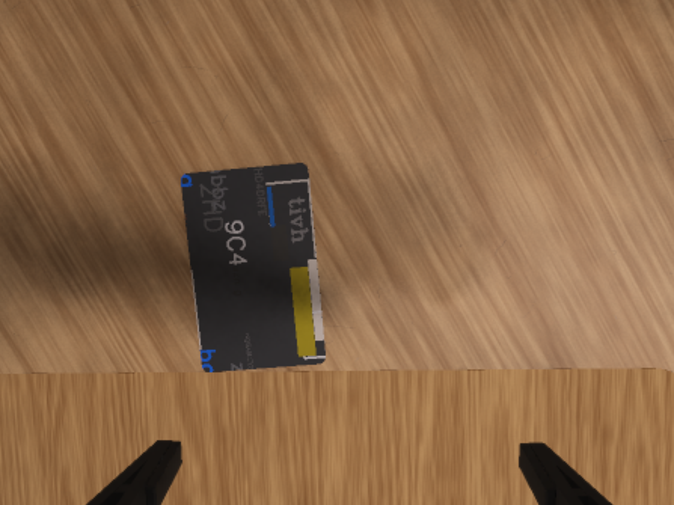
Camera distance of the card located at x=254, y=267?
[A] 548 millimeters
[B] 1141 millimeters
[C] 263 millimeters
[D] 126 millimeters
C

Guess how far the surface at x=487, y=42 is from the lens.
[A] 250 millimeters
[B] 135 millimeters
A

Tell me the distance between the card located at x=254, y=267 and the surface at x=487, y=42.
[A] 290 millimeters
[B] 133 millimeters
B

Determine the distance from the surface at x=573, y=315 to the surface at x=410, y=112.
[A] 72 millimeters
[B] 109 millimeters
B

What is the direct line distance between the surface at x=254, y=341 and the surface at x=469, y=478?
[A] 58 millimeters
[B] 111 millimeters
B

Kindly provide the distance between the surface at x=330, y=285 and the surface at x=632, y=134.
[A] 72 millimeters
[B] 137 millimeters
B

